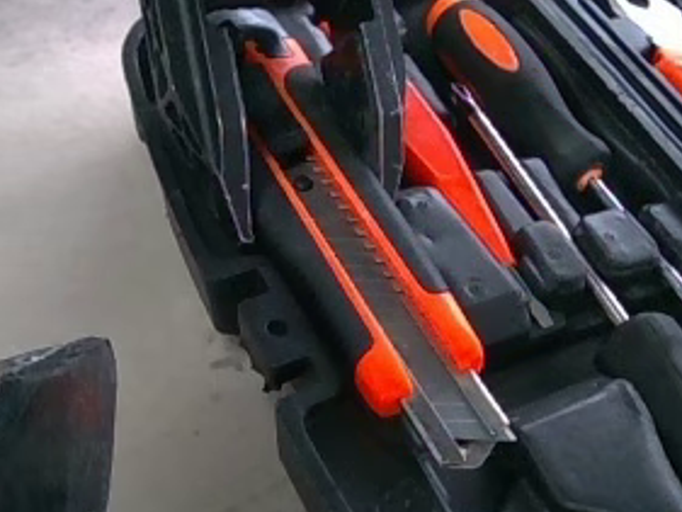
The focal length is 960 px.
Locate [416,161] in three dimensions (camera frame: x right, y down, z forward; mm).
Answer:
(21, -26, 270)

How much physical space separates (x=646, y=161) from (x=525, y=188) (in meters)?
0.040

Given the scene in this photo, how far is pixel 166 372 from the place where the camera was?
23.9 centimetres

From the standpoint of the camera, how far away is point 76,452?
87 mm

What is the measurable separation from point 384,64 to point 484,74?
0.051 meters

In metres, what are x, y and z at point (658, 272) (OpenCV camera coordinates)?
(0.086, 0.005, 0.257)

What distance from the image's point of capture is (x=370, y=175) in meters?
0.249

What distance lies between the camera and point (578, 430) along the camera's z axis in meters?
0.217

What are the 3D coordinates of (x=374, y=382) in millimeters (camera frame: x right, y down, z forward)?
(8, 28, 212)

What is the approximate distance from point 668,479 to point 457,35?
15.2 centimetres

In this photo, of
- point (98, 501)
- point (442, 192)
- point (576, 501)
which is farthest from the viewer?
point (442, 192)

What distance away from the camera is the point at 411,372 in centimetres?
21.5

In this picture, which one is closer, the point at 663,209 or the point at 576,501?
the point at 576,501

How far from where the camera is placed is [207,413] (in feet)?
0.767

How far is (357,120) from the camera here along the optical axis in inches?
10.07

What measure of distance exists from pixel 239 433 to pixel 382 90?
95 millimetres

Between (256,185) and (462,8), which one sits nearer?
(256,185)

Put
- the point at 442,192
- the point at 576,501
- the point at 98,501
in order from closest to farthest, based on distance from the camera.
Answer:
the point at 98,501 → the point at 576,501 → the point at 442,192

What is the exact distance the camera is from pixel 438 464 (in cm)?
20.8

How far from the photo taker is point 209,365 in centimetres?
24.2

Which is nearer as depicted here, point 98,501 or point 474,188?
point 98,501

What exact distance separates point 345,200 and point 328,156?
0.015 m

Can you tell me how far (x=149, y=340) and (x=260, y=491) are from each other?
4.9cm
